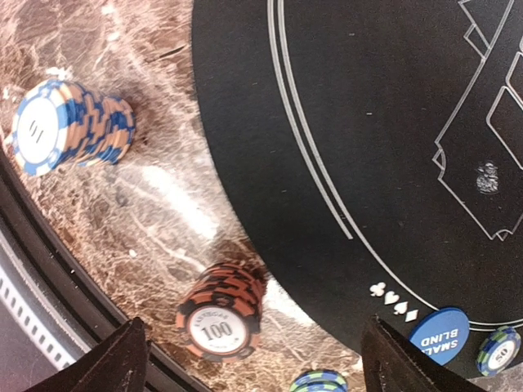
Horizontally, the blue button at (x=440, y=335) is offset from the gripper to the right.
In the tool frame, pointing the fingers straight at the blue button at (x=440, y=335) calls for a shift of 11.7 centimetres right and 5.0 centimetres down.
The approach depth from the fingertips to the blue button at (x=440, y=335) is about 2.3 centimetres.
